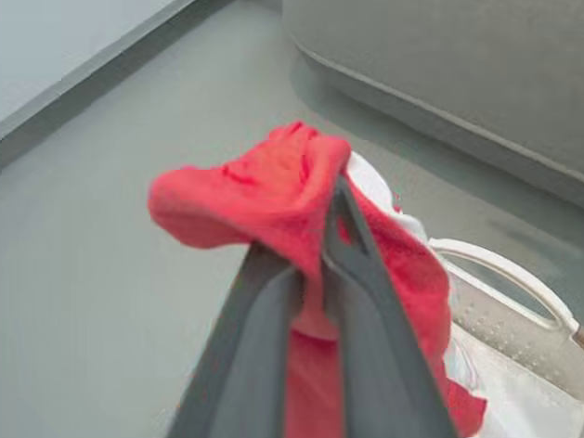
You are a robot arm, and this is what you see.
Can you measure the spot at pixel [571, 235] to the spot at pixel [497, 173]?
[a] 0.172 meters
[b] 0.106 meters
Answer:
b
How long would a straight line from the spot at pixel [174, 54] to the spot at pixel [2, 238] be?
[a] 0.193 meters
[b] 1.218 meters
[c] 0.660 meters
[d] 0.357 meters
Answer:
d
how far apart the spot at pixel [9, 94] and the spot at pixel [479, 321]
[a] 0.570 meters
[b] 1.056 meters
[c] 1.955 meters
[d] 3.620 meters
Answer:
a
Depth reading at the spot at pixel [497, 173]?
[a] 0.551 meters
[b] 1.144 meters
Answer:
a
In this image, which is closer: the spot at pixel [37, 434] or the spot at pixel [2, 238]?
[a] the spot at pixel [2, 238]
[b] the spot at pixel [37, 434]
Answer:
b
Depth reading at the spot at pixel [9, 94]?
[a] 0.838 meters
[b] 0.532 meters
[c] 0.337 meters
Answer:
b
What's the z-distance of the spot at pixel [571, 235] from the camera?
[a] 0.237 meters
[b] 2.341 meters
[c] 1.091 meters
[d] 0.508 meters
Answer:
d
